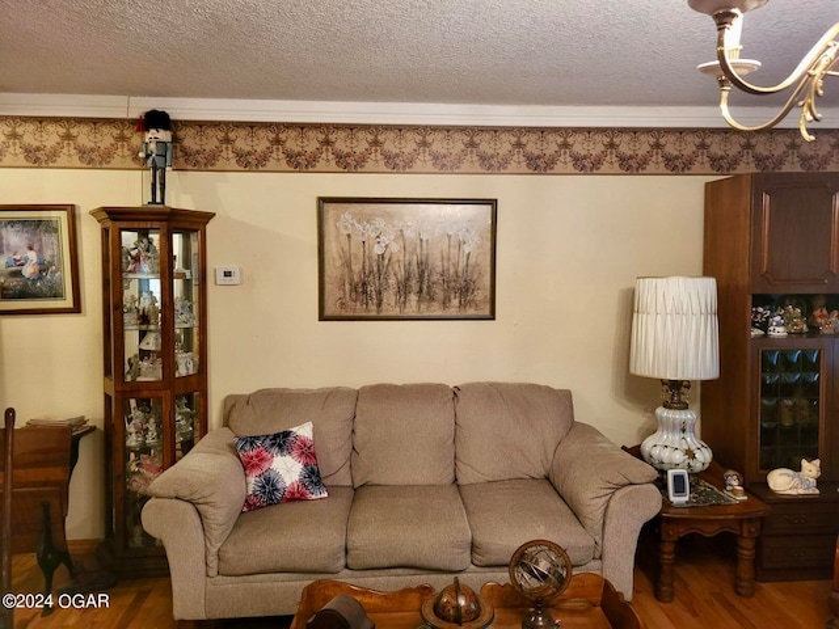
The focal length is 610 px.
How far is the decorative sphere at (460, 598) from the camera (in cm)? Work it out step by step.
Endpoints: (442, 588), (475, 620)
Actual span ~ 13.1 cm
Span in the image = sqrt((475 - 442)**2 + (620 - 588)**2) = 46 px
Distance from the camera = focal length * actual span / span in the image = 610 * 13.1 / 46 = 173.7 cm
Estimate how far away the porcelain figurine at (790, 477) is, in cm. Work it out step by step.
Endpoints: (766, 475), (820, 475)
Actual span ~ 26.2 cm
Span in the image = 820 - 766 = 54 px
Distance from the camera = focal length * actual span / span in the image = 610 * 26.2 / 54 = 296.0 cm
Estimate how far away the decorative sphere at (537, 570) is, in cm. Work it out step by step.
Endpoints: (509, 569), (572, 569)
Actual span ~ 19.5 cm
Span in the image = 572 - 509 = 63 px
Distance from the camera = focal length * actual span / span in the image = 610 * 19.5 / 63 = 188.8 cm
